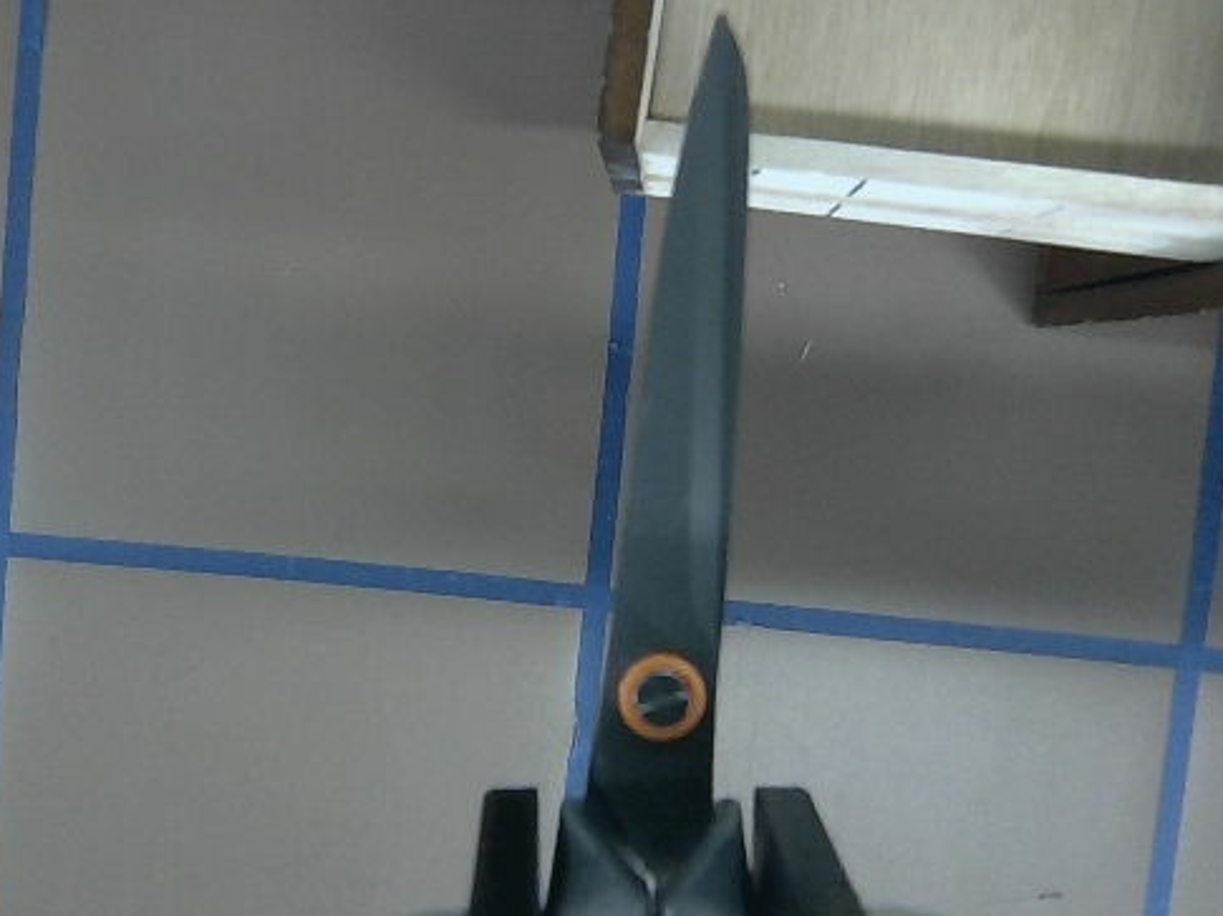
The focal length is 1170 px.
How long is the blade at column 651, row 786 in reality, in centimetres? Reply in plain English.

The estimated length of the blade at column 651, row 786 is 9.2 cm.

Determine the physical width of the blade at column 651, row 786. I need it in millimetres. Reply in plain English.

The blade at column 651, row 786 has a width of 12 mm.

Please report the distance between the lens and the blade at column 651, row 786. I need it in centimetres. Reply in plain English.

The camera is separated from the blade at column 651, row 786 by 14.0 cm.

